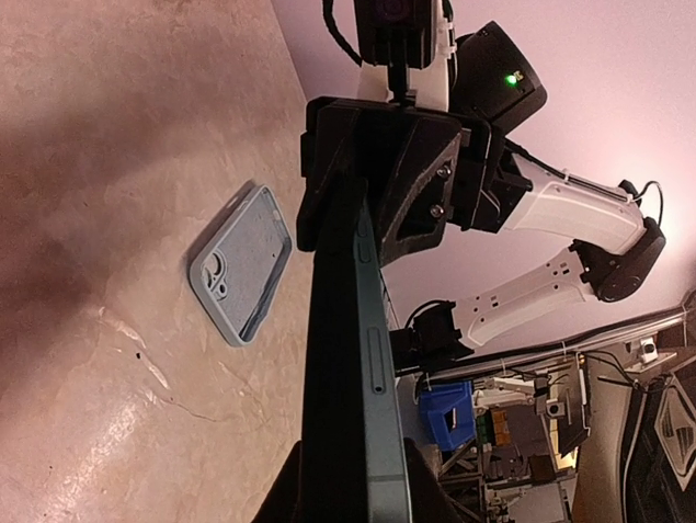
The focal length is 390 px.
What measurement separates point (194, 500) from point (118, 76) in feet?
0.882

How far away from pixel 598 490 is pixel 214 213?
561.1cm

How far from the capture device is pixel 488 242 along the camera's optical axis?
69.7 cm

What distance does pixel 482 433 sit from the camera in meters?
3.534

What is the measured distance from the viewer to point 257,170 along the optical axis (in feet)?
1.219

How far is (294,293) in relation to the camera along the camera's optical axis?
0.390 m

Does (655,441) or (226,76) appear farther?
(655,441)

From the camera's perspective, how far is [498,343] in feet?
2.618

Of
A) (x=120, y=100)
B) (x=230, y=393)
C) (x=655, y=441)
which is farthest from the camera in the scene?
(x=655, y=441)

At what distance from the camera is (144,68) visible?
0.227 meters

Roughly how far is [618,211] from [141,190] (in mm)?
425

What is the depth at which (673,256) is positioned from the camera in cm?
62.5

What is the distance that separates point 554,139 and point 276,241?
51.0 cm

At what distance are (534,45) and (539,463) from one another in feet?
12.583

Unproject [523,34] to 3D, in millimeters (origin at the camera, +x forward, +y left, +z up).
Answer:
(517, -289, 374)

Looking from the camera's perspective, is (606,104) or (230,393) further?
(606,104)

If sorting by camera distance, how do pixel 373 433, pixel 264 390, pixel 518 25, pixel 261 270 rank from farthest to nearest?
pixel 518 25 → pixel 261 270 → pixel 264 390 → pixel 373 433

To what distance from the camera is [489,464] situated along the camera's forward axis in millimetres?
3339

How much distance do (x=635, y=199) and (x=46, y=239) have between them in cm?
51.3

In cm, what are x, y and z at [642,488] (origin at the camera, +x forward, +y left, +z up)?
(311.1, -353.4, -271.5)

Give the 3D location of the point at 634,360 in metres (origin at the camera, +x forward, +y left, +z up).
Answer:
(0.723, -0.678, -0.233)

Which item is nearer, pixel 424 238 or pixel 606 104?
pixel 424 238

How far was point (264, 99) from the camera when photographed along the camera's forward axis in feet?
1.387
